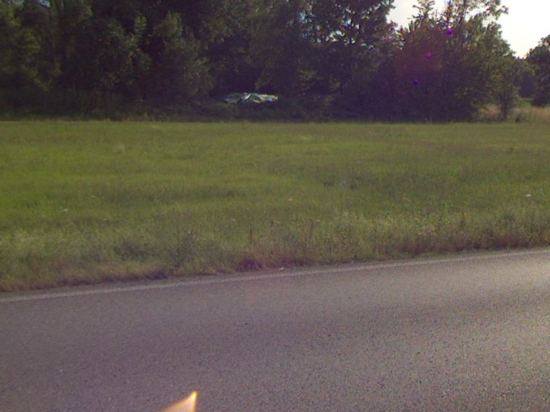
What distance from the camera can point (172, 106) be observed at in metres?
44.5

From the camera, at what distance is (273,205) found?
39.7ft

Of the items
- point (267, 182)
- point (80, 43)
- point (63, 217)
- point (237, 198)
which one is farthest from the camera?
point (80, 43)

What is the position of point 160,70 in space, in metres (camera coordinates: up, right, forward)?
(9.27, -8.06, 51.56)

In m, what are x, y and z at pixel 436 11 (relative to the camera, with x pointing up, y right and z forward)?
(16.60, 14.30, 60.67)

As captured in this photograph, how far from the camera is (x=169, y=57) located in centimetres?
4527

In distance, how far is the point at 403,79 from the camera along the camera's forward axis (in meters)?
54.3

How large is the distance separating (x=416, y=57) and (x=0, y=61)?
29511 mm

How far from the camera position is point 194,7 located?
51.5 m

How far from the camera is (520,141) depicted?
25.9m

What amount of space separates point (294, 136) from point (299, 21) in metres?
28.3

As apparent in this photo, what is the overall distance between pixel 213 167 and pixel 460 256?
37.0ft

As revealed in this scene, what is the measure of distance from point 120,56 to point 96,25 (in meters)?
2.26

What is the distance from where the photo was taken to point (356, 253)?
26.1 feet

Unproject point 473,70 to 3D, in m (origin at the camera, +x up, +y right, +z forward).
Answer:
(11.08, 17.06, 58.65)

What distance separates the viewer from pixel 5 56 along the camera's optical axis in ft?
163

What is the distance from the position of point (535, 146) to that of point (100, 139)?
1549cm

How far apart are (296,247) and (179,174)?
8378 mm

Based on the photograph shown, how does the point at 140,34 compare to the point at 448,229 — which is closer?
the point at 448,229

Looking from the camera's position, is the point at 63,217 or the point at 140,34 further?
the point at 140,34

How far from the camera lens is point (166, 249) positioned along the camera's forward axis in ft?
23.6

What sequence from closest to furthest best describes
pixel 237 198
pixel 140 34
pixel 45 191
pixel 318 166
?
pixel 237 198, pixel 45 191, pixel 318 166, pixel 140 34

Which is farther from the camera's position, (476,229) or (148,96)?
(148,96)
